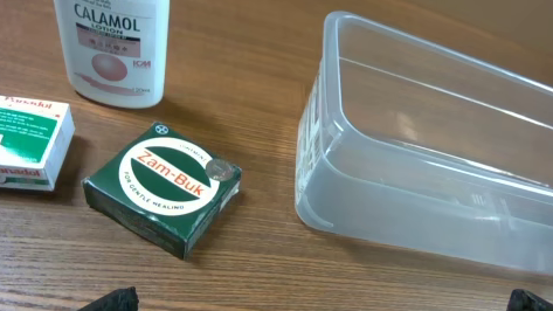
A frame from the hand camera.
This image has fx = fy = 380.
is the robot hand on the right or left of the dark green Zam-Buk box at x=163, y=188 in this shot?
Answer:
right
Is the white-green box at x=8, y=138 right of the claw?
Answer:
no
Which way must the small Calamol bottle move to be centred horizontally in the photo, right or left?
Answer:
right
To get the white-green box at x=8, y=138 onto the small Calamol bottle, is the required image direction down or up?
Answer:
up
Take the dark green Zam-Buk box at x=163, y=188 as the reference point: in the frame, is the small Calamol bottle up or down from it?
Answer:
up
